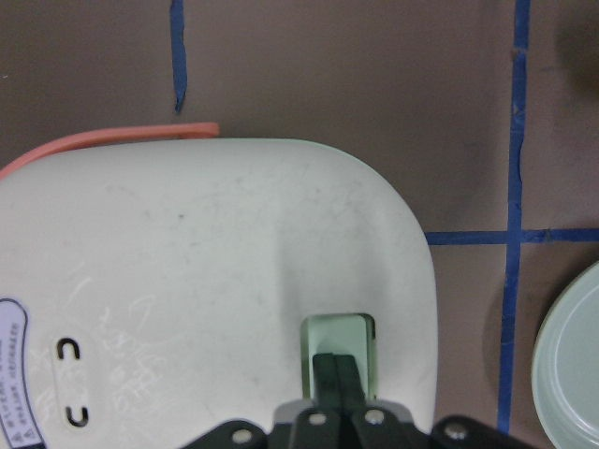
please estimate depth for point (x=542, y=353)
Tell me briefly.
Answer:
Estimated at 323 millimeters.
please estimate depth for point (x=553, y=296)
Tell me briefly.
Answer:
Estimated at 332 millimeters.
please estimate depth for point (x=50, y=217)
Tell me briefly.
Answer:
Estimated at 149 millimeters.
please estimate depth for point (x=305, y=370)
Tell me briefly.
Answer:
Estimated at 151 millimeters.
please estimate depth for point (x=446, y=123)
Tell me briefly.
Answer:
Estimated at 315 millimeters.
